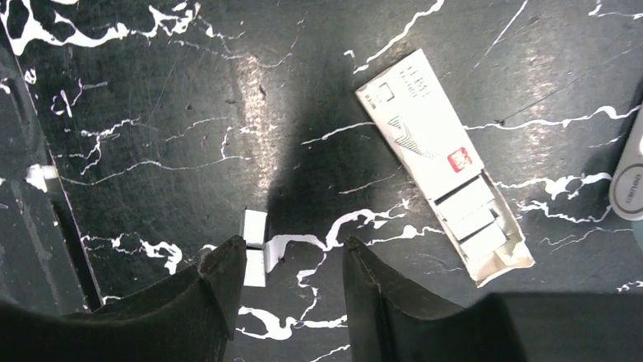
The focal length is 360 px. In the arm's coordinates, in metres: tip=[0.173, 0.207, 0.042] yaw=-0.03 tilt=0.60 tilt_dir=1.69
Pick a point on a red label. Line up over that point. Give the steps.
Red label: at (459, 158)
Going straight down, the gripper lands at: (300, 219)
Offset right in the image ≈ 0.067 m
Offset up in the image ≈ 0.035 m
Image right, in the arm's axes = (cos(yaw), sin(yaw)) = (cos(-0.03), sin(-0.03)) = (1.000, -0.030)
Image up, in the arm's axes = (-sin(yaw), cos(yaw)) = (0.030, 1.000)
Move = offset right × image right + offset up × image up = 0.067 × (1.000, -0.030) + 0.035 × (0.030, 1.000) = (0.068, 0.033) m
Goal = tip + move = (0.173, 0.207) + (0.068, 0.033) = (0.241, 0.240) m
Distance to move = √(0.068² + 0.033²) = 0.076 m
Lined up before moving (within 0.02 m)? 0.076 ≥ 0.02, so no
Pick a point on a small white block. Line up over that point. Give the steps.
Small white block: at (255, 275)
Going straight down, the gripper lands at: (300, 219)
Offset right in the image ≈ -0.025 m
Offset up in the image ≈ -0.031 m
Image right, in the arm's axes = (cos(yaw), sin(yaw)) = (cos(-0.03), sin(-0.03)) = (1.000, -0.030)
Image up, in the arm's axes = (-sin(yaw), cos(yaw)) = (0.030, 1.000)
Move = offset right × image right + offset up × image up = -0.025 × (1.000, -0.030) + (-0.031) × (0.030, 1.000) = (-0.026, -0.030) m
Goal = tip + move = (0.173, 0.207) + (-0.026, -0.030) = (0.147, 0.177) m
Distance to move = √((-0.026)² + (-0.030)²) = 0.040 m
Lined up before moving (within 0.02 m)? 0.040 ≥ 0.02, so no
